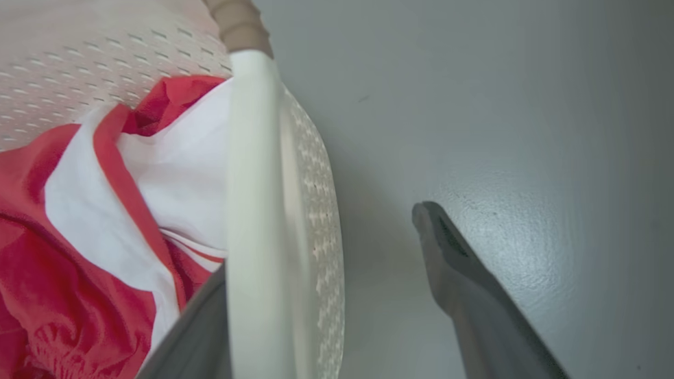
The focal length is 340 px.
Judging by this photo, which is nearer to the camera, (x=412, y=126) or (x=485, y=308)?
(x=485, y=308)

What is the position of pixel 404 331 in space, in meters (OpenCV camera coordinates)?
(0.040, 0.084, 0.199)

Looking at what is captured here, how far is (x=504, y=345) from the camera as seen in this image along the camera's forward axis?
65 mm

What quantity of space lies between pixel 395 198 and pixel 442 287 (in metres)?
0.112

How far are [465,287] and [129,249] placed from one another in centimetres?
15.4

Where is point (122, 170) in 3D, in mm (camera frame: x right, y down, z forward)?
(-102, -9, 158)

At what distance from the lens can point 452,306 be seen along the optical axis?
0.081 metres

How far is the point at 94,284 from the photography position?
186 millimetres

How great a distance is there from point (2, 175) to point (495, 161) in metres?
0.265

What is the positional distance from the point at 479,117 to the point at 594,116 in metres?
0.057

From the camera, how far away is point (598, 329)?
0.178 metres

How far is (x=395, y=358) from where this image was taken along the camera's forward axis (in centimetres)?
20.2

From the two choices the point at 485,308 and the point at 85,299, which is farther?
the point at 85,299

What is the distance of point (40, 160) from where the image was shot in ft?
0.543

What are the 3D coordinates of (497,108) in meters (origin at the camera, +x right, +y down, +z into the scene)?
(0.090, -0.045, 0.185)

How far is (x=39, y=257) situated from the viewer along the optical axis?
17.4 cm

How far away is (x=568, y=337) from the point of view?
0.592 ft

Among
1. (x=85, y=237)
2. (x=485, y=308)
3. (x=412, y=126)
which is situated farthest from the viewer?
(x=412, y=126)

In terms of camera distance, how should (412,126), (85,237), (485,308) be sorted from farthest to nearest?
1. (412,126)
2. (85,237)
3. (485,308)

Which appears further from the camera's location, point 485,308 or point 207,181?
point 207,181

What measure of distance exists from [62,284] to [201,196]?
96 mm

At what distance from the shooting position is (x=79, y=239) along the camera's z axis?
6.10 inches

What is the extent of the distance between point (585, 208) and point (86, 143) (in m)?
0.253
